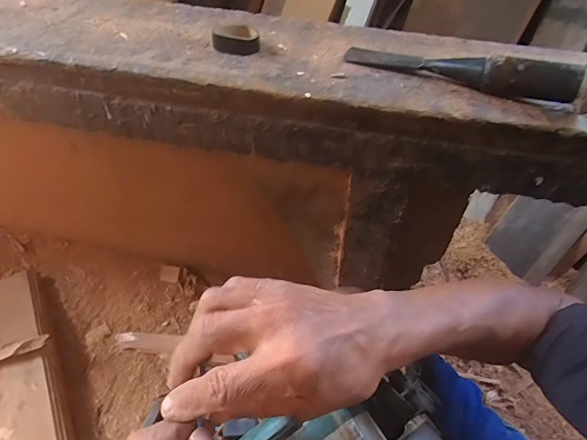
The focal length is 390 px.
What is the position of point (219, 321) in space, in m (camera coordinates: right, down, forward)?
(-0.045, 0.062, 0.242)

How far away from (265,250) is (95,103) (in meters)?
0.423

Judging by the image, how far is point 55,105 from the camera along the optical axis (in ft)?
1.454

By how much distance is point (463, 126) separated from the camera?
37.3cm

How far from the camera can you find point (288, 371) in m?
0.221

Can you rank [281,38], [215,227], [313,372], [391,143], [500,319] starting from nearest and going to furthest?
[313,372] → [500,319] → [391,143] → [281,38] → [215,227]

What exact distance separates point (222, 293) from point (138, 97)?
0.259 m

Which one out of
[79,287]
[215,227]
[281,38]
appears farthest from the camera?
[79,287]

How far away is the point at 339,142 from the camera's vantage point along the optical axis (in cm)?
40.9

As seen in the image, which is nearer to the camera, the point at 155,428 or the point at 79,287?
the point at 155,428

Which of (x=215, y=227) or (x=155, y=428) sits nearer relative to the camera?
(x=155, y=428)

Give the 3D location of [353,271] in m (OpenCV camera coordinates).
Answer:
(0.085, 0.073, 0.550)

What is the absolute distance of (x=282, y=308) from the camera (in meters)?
0.242

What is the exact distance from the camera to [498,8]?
2.206ft

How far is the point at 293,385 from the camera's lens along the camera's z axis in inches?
8.83

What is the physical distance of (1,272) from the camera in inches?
36.42

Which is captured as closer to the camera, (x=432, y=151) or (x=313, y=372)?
(x=313, y=372)

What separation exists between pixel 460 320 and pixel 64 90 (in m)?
0.452

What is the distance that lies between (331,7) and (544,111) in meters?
0.575

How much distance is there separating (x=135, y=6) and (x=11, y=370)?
2.277 ft

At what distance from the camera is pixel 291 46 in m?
0.437

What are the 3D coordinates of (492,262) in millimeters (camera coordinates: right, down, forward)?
(449, 97, 876)

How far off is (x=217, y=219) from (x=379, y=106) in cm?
45.7
